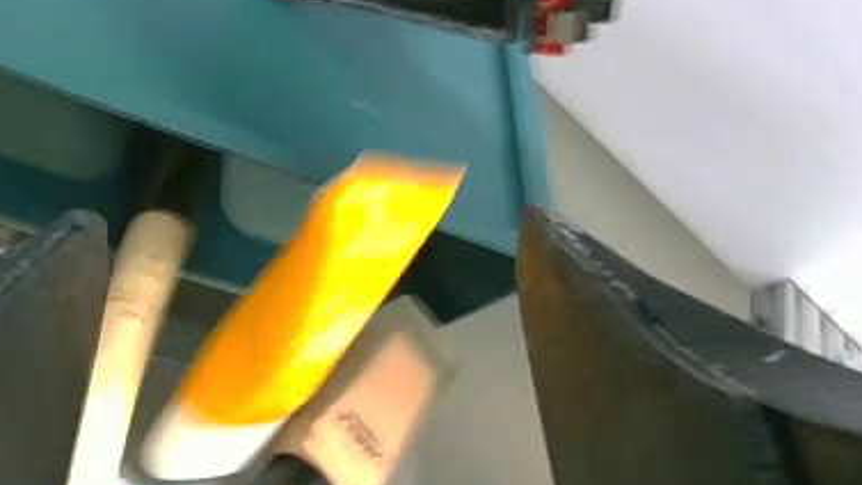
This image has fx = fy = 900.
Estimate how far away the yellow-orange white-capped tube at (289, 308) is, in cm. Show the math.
Physical span ~ 3.0 cm
Endpoints: (254, 281), (345, 350)
Apparent span = sqrt((345 - 254)**2 + (350 - 281)**2) = 114 px
Depth = focal length * physical span / apparent span = 900 * 3.0 / 114 = 23.7 cm
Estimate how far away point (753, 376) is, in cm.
7.8
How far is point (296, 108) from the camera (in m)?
0.265
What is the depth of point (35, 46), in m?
0.223
